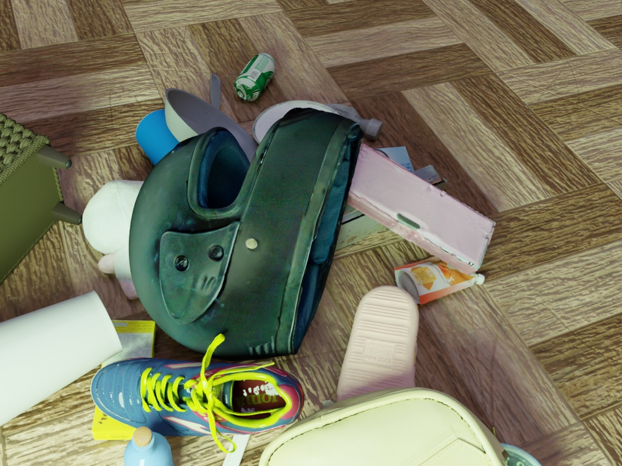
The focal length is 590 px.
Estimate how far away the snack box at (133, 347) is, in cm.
73.0
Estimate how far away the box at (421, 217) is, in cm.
85.0
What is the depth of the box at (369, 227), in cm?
90.6
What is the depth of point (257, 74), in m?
1.086
